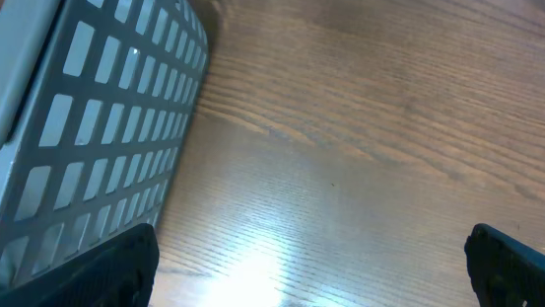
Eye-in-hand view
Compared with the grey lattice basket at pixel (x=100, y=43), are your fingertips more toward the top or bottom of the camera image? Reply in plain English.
The fingertips are nearer the bottom of the camera image than the grey lattice basket at pixel (x=100, y=43).
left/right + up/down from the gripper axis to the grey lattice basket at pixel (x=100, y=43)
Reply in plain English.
To aim the arm at the grey lattice basket at pixel (x=100, y=43), jog it 11.2 cm left and 3.9 cm up.
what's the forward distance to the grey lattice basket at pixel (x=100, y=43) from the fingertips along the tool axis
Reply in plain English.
Projected onto the approach axis, the distance from the fingertips to the grey lattice basket at pixel (x=100, y=43) comes to 10.3 cm.
